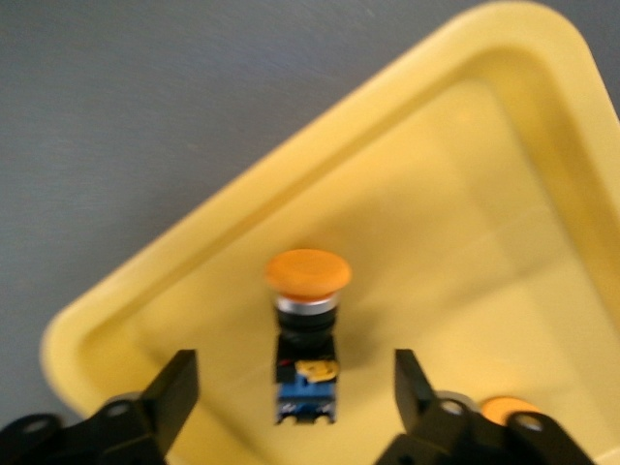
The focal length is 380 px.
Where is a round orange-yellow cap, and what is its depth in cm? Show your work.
Pixel: (307, 274)
Edge pixels: (265, 275), (351, 275)
Apparent size = 351 − 265 = 86 px
Physical size ≈ 3.7 cm
Distance from the camera = focal length × physical size ÷ apparent size = 380 × 3.7 ÷ 86 = 16.3 cm
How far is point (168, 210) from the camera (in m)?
0.182
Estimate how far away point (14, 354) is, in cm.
20.8
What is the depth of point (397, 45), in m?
0.159
